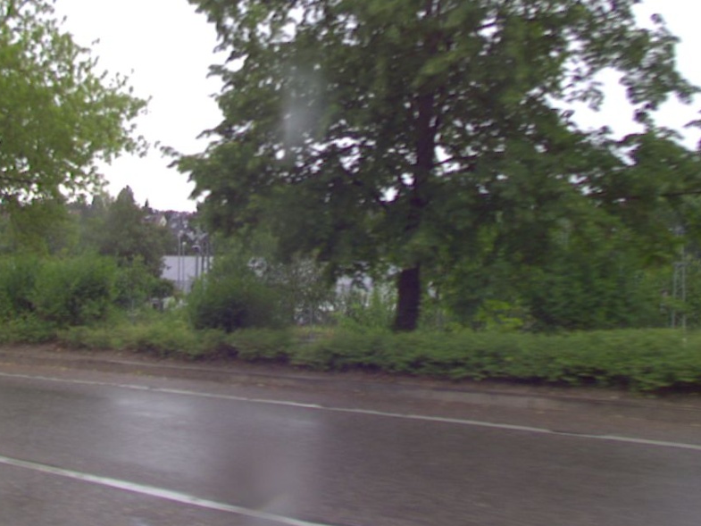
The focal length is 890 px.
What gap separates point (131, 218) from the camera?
76.5 m

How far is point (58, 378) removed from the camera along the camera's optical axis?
35.1 ft

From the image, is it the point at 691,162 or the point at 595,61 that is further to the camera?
the point at 595,61

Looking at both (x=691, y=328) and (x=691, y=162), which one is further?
(x=691, y=162)

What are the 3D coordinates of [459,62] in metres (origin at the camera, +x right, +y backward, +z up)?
(1.09, -9.47, 2.01)

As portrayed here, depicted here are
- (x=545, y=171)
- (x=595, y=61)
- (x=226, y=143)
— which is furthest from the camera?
(x=226, y=143)

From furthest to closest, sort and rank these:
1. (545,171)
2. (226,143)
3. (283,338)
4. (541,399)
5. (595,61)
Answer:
1. (226,143)
2. (595,61)
3. (283,338)
4. (545,171)
5. (541,399)

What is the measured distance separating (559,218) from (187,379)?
5.30 metres

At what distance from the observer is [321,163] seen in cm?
1277

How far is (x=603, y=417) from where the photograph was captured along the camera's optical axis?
8.92 metres

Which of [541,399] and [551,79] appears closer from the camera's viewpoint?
[541,399]

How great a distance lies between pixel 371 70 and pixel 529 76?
2.33m

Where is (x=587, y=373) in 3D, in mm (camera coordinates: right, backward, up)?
(2327, -9394, -1079)

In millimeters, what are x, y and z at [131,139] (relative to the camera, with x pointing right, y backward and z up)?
(-5154, -20425, 2815)

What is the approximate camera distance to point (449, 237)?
10.6 metres

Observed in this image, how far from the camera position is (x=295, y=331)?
1124cm

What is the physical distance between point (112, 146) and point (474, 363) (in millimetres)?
11019

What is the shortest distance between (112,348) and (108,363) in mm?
1103

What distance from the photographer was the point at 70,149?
19.3m

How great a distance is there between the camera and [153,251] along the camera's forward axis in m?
76.9

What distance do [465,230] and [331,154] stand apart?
7.67ft

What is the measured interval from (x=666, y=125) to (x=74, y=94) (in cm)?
1338

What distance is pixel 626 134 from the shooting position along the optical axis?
13.4 meters
